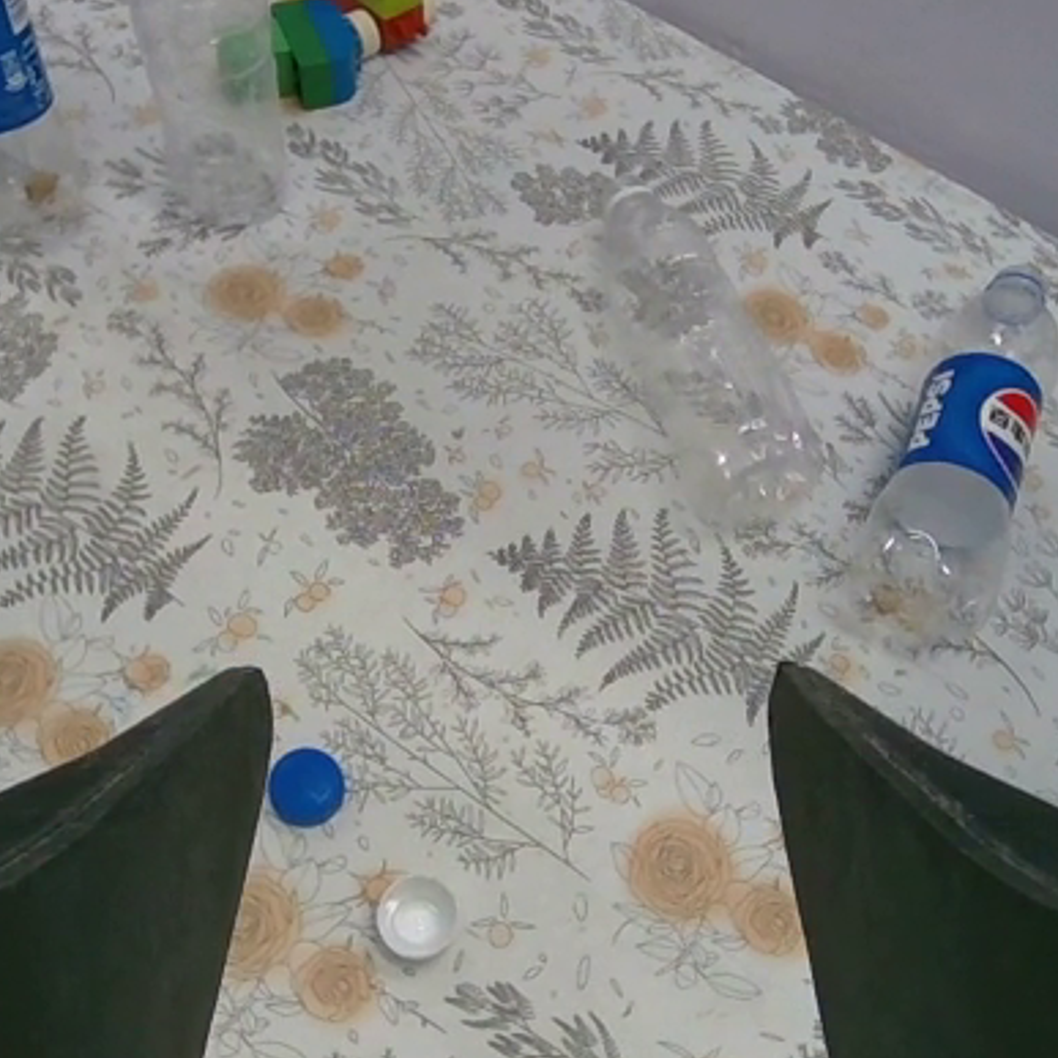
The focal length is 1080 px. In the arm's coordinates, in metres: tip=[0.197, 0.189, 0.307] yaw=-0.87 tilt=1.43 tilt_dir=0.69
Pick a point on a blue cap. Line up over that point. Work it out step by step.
Blue cap: at (304, 785)
Where the gripper would land: (465, 1025)
Offset right in the picture ≈ -0.068 m
Offset up in the picture ≈ 0.086 m
Picture right, in the arm's axes = (cos(yaw), sin(yaw)) = (cos(-0.87), sin(-0.87)) = (0.645, -0.764)
Picture up, in the arm's axes = (-sin(yaw), cos(yaw)) = (0.764, 0.645)
Move = offset right * picture right + offset up * picture up = -0.068 * (0.645, -0.764) + 0.086 * (0.764, 0.645) = (0.022, 0.107) m
New position = tip + move = (0.197, 0.189) + (0.022, 0.107) = (0.219, 0.296) m
Distance to move = sqrt(0.022^2 + 0.107^2) = 0.109 m
Lined up already (within 0.02 m)? 0.109 >= 0.02, so no
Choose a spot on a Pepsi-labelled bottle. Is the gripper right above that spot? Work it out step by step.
Pepsi-labelled bottle: at (930, 553)
Where the gripper would land: (465, 1025)
Offset right in the picture ≈ 0.207 m
Offset up in the picture ≈ 0.202 m
Picture right, in the arm's axes = (cos(yaw), sin(yaw)) = (cos(-0.87), sin(-0.87)) = (0.645, -0.764)
Picture up, in the arm's axes = (-sin(yaw), cos(yaw)) = (0.764, 0.645)
Move = offset right * picture right + offset up * picture up = 0.207 * (0.645, -0.764) + 0.202 * (0.764, 0.645) = (0.288, -0.028) m
New position = tip + move = (0.197, 0.189) + (0.288, -0.028) = (0.485, 0.161) m
Distance to move = sqrt(0.288^2 + (-0.028)^2) = 0.289 m
Lined up (within 0.02 m)? 0.289 >= 0.02, so no
